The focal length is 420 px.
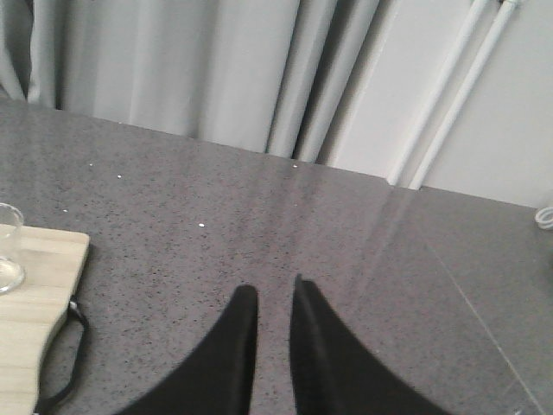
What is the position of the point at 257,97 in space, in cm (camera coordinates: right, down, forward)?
(-3.6, -16.7, 70.2)

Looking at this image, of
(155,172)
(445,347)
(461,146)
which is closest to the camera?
(445,347)

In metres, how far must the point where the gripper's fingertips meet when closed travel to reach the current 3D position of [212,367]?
0.045

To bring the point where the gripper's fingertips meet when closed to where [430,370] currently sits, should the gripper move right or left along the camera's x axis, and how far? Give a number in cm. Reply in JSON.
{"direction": "right", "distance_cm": 15.3}

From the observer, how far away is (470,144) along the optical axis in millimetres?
794

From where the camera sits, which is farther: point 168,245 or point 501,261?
point 501,261

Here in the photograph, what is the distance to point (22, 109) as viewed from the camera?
2.103ft

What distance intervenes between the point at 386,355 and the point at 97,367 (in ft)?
0.890

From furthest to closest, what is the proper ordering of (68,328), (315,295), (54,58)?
(54,58) → (68,328) → (315,295)

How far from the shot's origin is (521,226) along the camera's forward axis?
799 millimetres

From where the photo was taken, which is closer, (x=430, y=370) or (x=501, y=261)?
(x=430, y=370)

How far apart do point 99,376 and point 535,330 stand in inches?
19.98

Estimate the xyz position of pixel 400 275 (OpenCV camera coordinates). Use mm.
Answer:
(160, 102, 559)

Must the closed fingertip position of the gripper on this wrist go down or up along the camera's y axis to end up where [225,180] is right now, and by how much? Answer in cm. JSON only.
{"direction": "up", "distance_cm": 5.9}

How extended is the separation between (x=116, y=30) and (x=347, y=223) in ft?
1.496

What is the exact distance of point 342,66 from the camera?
0.698 metres

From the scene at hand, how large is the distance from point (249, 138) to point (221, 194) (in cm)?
17.5

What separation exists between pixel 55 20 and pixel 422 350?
64.9 cm

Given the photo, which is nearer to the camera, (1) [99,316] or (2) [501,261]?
(1) [99,316]

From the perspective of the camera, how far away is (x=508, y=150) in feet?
2.666

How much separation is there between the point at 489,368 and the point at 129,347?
37.0cm

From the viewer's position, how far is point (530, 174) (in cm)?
85.0

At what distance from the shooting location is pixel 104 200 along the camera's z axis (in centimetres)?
51.8

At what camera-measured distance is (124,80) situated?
680 mm

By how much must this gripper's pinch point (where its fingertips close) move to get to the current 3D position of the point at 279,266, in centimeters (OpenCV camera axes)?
(-0.1, 5.0, 38.6)

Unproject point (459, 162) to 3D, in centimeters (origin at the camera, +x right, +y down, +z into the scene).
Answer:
(34.3, -6.9, 81.2)

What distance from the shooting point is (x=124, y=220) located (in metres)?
0.497
